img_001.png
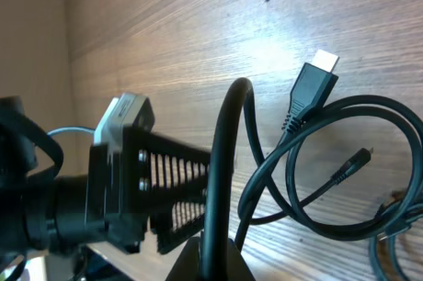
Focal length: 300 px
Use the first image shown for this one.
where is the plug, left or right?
Right
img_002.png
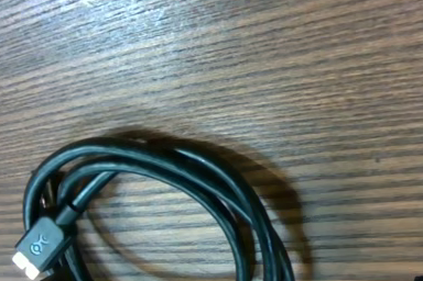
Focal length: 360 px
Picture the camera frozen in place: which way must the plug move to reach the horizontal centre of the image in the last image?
Right
